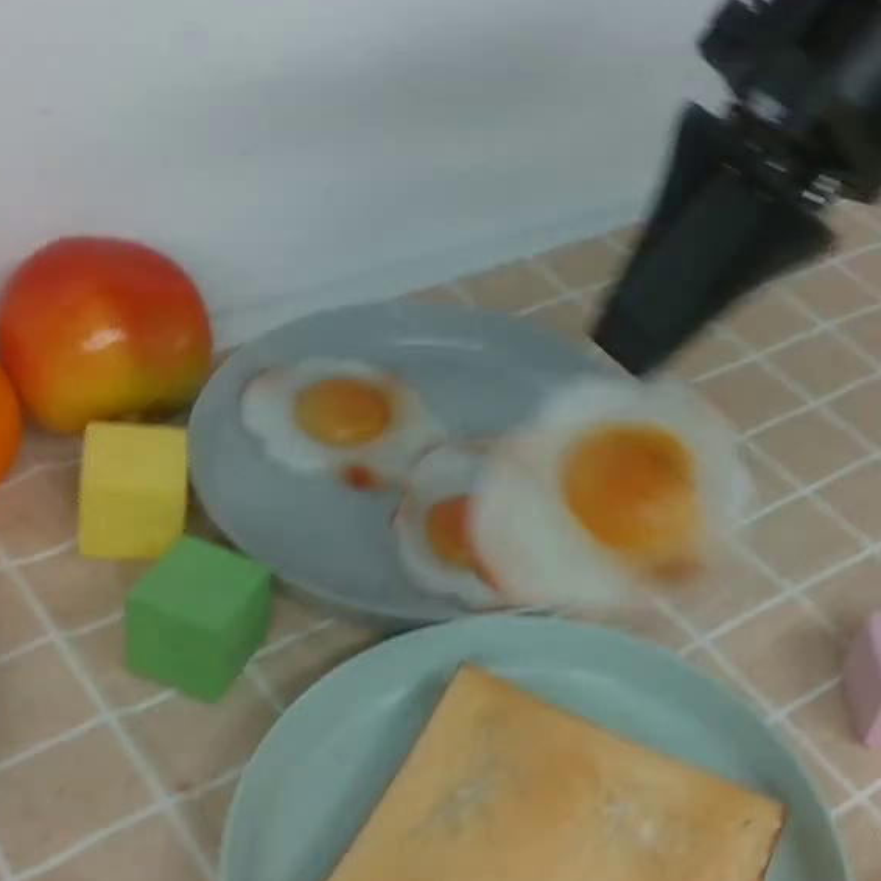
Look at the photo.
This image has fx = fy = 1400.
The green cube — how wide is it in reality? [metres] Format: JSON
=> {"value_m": 0.048}
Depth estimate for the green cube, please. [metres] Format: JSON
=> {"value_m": 0.454}
